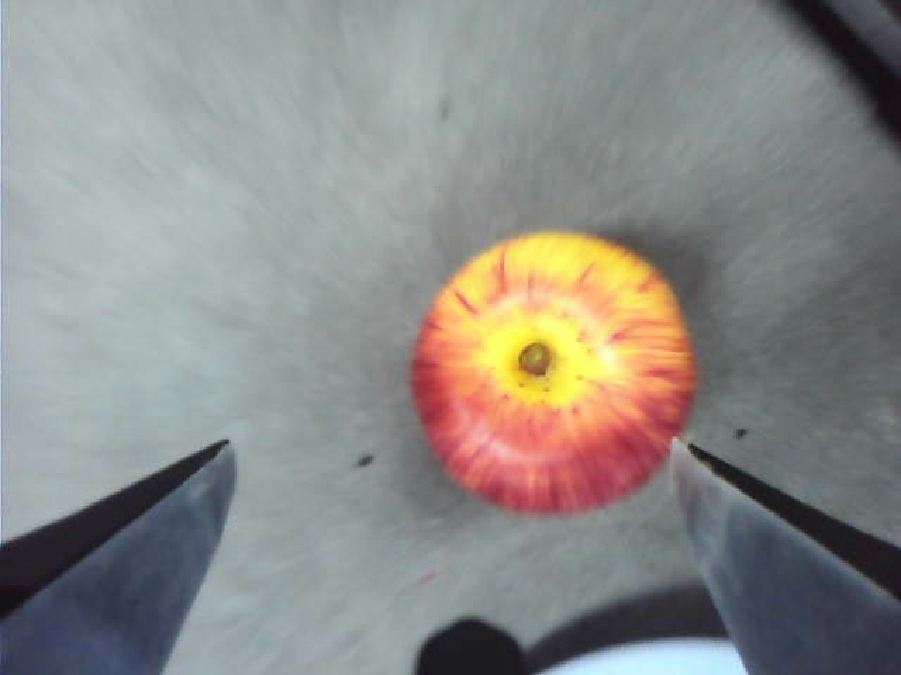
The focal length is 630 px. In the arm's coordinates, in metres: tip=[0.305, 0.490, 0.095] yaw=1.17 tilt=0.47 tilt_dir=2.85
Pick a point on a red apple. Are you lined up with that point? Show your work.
Red apple: pixel (552, 369)
Going straight down, the gripper lands at: (463, 452)
Gap right in the image ≈ 0.020 m
Gap up in the image ≈ 0.019 m
Image right, in the arm's axes = (cos(yaw), sin(yaw)) = (cos(1.17), sin(1.17)) = (0.390, 0.921)
Image up, in the arm's axes = (-sin(yaw), cos(yaw)) = (-0.921, 0.390)
Move = gap right · image right + gap up · image up = 0.020 · (0.390, 0.921) + 0.019 · (-0.921, 0.390) = (-0.010, 0.026) m
Goal = tip + move = (0.305, 0.490) + (-0.010, 0.026) = (0.295, 0.516) m
Length of the move = √((-0.010)² + 0.026²) = 0.028 m
Lined up (within 0.02 m)? 0.028 ≥ 0.02, so no
